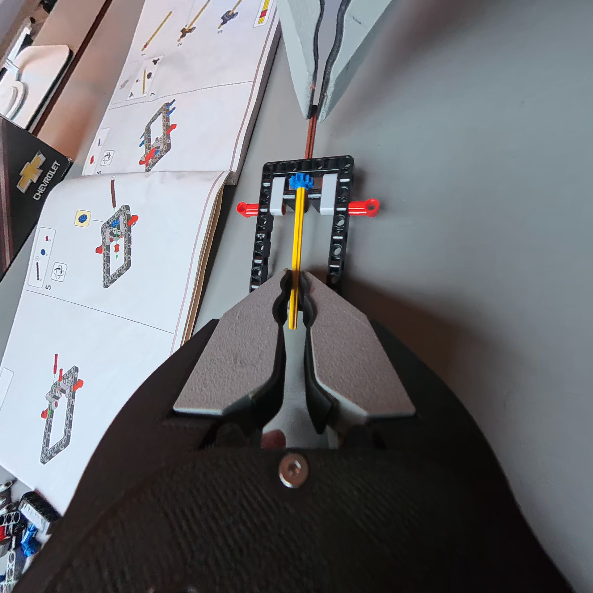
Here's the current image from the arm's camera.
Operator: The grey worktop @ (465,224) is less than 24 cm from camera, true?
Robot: Yes
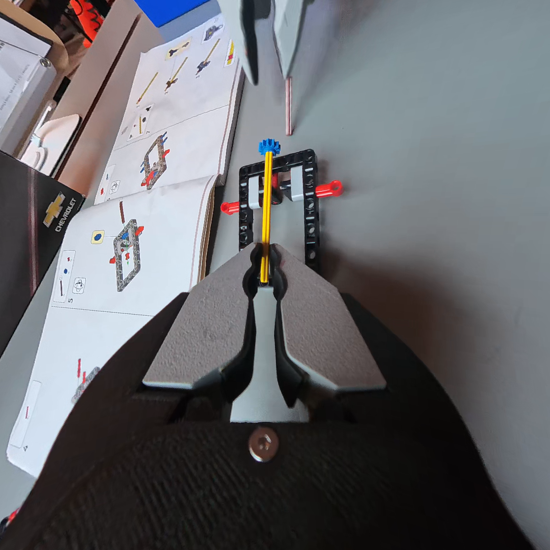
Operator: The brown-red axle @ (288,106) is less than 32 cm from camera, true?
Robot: Yes
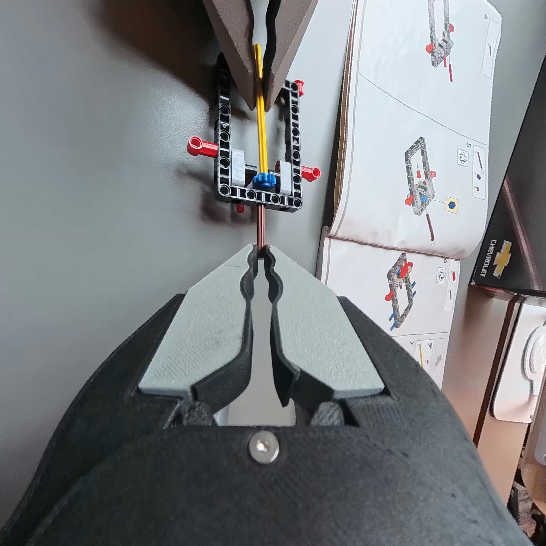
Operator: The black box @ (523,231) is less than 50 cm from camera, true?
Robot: Yes
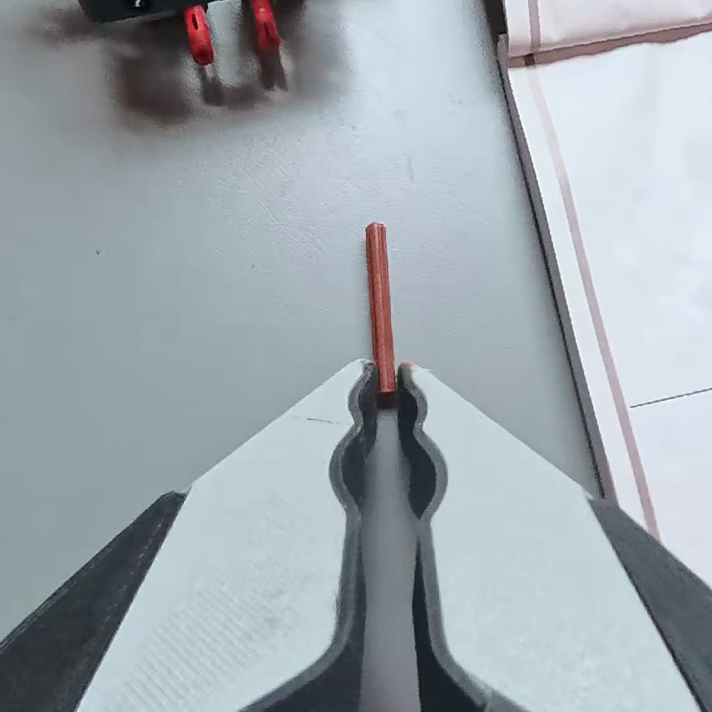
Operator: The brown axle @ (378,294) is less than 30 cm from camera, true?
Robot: Yes
